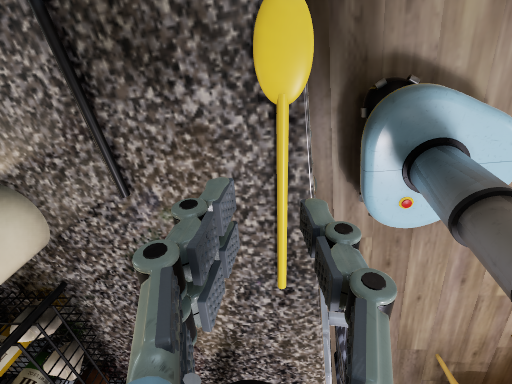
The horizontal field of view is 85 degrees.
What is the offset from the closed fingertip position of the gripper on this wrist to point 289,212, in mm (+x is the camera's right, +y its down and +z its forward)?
(27, 5, 138)

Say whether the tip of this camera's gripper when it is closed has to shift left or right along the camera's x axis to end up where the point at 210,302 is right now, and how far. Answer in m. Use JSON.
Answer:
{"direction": "left", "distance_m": 0.024}

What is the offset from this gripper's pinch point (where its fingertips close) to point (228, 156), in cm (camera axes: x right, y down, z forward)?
(-3.2, -4.9, 11.6)

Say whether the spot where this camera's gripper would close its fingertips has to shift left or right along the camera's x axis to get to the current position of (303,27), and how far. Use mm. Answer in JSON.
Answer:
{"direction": "right", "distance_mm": 27}

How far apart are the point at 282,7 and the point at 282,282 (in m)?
0.261

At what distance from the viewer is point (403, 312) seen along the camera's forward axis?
62.80 inches

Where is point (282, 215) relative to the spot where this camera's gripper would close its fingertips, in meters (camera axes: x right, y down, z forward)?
(0.020, 0.007, 0.129)

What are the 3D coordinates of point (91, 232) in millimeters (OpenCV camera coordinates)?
(-194, 48, 332)

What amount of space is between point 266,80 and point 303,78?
0.092 ft

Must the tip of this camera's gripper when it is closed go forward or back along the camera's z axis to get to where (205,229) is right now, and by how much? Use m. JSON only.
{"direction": "back", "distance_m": 0.041}

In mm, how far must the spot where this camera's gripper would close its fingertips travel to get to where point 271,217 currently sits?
144

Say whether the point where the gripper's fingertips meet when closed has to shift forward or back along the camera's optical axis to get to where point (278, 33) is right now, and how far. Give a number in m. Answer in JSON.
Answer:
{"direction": "forward", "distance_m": 0.053}

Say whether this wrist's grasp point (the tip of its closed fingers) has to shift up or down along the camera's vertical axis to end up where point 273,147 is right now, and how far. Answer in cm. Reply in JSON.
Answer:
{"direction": "up", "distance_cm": 5.5}

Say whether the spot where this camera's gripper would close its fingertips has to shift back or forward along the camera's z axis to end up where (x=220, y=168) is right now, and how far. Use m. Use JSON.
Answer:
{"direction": "forward", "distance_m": 0.123}

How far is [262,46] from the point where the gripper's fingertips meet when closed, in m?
0.135

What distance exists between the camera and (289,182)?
0.873ft

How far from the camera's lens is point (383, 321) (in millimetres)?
86

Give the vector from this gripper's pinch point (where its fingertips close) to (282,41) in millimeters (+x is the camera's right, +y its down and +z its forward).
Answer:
(13, -123, 55)

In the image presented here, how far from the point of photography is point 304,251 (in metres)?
0.304

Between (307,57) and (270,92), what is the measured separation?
0.120ft
